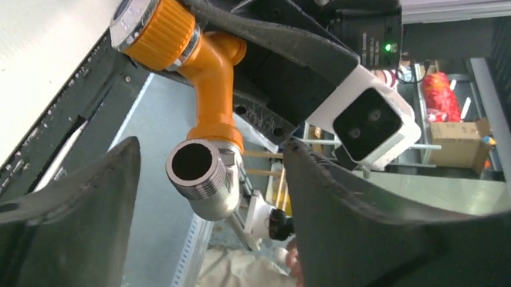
* **sensor-to-fitting seen at column 201, row 163 distance:** 13.5 cm
* **the fitting seen at column 201, row 163 left-right offset from the gripper axis:** Left: 0.4 cm
